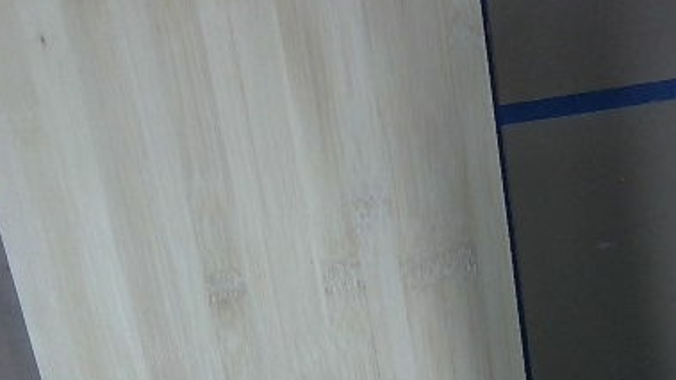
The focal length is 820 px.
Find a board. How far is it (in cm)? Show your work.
Position in the image: (238, 152)
Edge pixels: (20, 298), (507, 231)
Apparent size = sqrt((507 - 20)^2 + (298 - 231)^2) = 492 px
Actual size ≈ 24.1 cm
Depth = focal length * actual size / apparent size = 820 * 24.1 / 492 = 40.2 cm
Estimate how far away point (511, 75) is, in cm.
39.4
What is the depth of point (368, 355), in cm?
41.7
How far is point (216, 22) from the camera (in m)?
0.37
